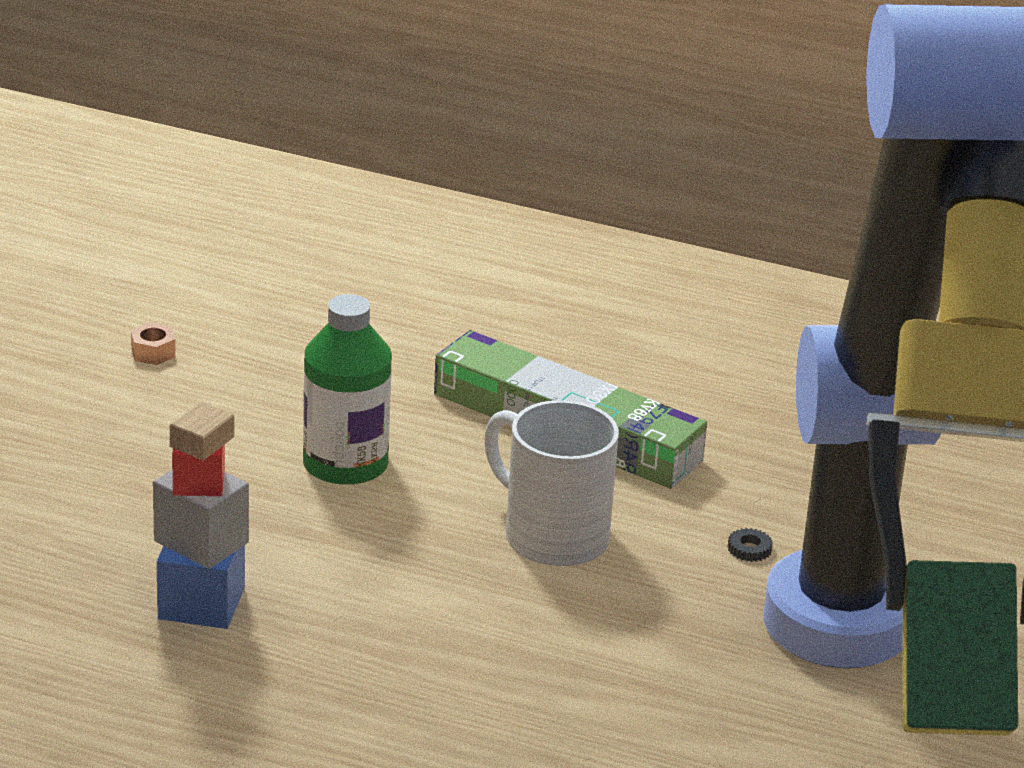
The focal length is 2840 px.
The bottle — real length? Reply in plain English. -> 0.5 feet.
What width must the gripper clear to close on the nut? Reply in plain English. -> It measures about 0.1 feet.
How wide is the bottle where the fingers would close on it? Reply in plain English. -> It's about 0.2 feet across.
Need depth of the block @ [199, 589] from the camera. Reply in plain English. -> The block @ [199, 589] sits about 6.3 feet away.
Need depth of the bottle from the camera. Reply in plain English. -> About 6.7 feet.
